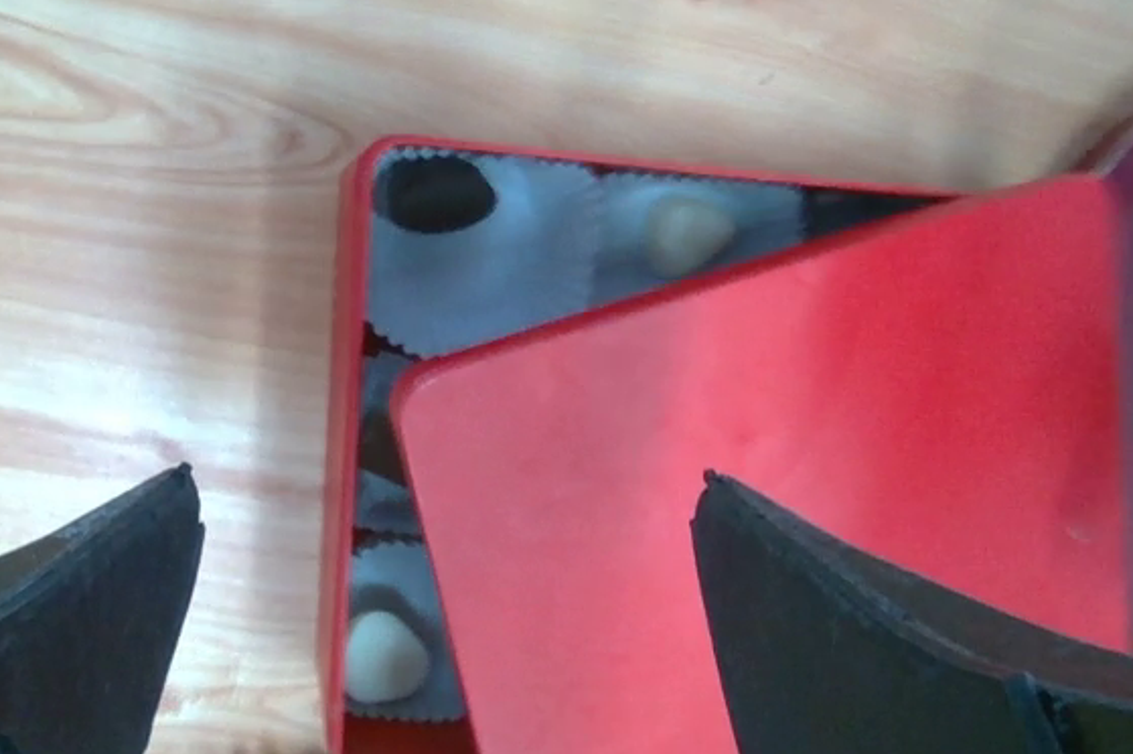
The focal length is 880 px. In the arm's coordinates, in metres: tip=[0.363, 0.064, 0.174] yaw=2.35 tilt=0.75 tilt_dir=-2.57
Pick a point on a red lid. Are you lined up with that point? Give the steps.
Red lid: pixel (882, 371)
Spot straight below the gripper: (387, 400)
Offset right in the image ≈ 0.156 m
Offset up in the image ≈ 0.003 m
Image right, in the arm's axes = (cos(yaw), sin(yaw)) = (cos(2.35), sin(2.35)) = (-0.703, 0.711)
Image up, in the arm's axes = (-sin(yaw), cos(yaw)) = (-0.711, -0.703)
Move = offset right × image right + offset up × image up = 0.156 × (-0.703, 0.711) + 0.003 × (-0.711, -0.703) = (-0.112, 0.109) m
New position = tip + move = (0.363, 0.064) + (-0.112, 0.109) = (0.251, 0.173) m
Length of the move = √((-0.112)² + 0.109²) = 0.156 m
Lined up (within 0.02 m)? 0.156 ≥ 0.02, so no
